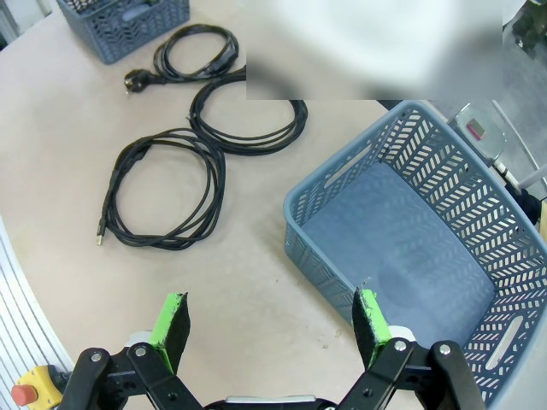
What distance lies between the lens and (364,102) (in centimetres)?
47.5

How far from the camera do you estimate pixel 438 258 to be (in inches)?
15.21

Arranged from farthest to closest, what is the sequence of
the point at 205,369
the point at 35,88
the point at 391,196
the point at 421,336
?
1. the point at 35,88
2. the point at 391,196
3. the point at 421,336
4. the point at 205,369

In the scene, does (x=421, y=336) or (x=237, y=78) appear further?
(x=237, y=78)

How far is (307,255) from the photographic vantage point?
0.299 metres

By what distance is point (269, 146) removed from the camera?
16.46 inches

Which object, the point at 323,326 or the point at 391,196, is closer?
the point at 323,326

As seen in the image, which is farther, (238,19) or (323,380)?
(238,19)

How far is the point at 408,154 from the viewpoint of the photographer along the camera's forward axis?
38.6 cm

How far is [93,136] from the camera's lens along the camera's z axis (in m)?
0.418

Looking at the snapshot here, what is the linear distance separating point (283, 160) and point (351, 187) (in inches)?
4.00

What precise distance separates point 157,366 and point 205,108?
0.425 m

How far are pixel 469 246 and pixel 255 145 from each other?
344 millimetres

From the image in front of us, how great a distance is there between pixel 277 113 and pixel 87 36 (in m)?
0.376

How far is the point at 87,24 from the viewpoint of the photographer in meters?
0.365

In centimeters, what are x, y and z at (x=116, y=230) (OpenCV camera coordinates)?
(-20.0, 2.2, 35.9)

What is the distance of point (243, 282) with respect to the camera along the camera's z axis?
0.363 meters

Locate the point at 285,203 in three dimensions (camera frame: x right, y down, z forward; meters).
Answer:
(0.010, -0.008, 0.265)

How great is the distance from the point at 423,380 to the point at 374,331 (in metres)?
0.026

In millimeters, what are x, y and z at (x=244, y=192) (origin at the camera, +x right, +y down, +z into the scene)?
(-39, -26, 403)

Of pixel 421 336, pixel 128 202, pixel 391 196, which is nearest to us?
pixel 421 336

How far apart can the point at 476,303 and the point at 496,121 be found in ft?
6.513

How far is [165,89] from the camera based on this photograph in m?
0.456
